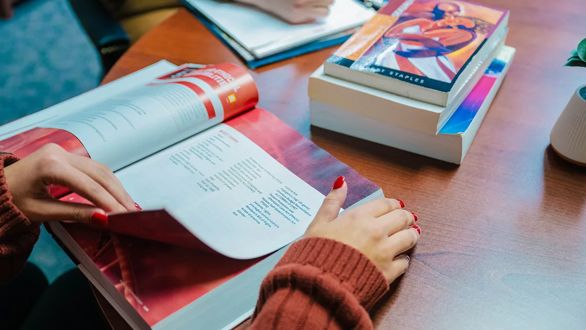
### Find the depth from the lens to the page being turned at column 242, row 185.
57.9 centimetres

